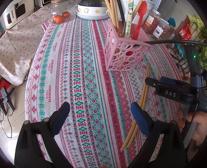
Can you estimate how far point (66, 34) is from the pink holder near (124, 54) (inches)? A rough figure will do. 9
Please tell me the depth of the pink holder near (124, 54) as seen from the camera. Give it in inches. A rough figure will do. 5
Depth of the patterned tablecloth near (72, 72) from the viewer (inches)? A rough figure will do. 7
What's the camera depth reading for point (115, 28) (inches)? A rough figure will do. 5
